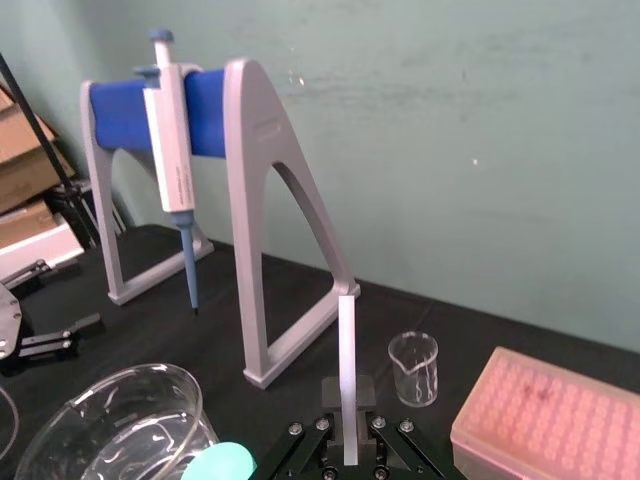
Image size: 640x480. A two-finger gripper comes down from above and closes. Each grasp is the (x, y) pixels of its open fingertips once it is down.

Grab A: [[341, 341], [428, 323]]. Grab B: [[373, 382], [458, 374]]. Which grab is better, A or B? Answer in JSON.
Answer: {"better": "B", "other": "misses"}

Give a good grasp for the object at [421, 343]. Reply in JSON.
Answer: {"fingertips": [[378, 375], [451, 374]]}

